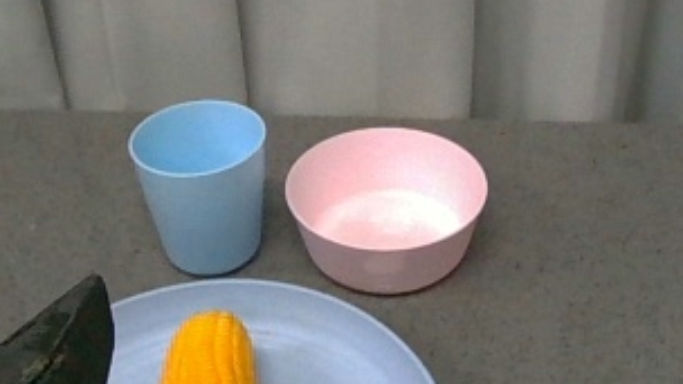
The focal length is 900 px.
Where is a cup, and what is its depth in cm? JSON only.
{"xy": [198, 153], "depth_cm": 54.6}
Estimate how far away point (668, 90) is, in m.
0.689
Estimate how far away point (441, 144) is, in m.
0.568
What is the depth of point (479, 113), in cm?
69.9
